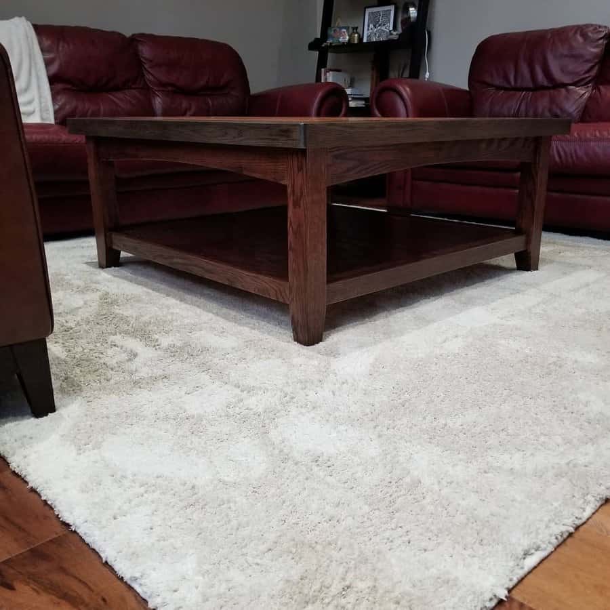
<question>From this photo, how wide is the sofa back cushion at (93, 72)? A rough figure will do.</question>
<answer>2 ft</answer>
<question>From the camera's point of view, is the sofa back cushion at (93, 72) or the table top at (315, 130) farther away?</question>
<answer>the sofa back cushion</answer>
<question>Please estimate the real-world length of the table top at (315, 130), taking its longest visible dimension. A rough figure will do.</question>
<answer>5 ft</answer>
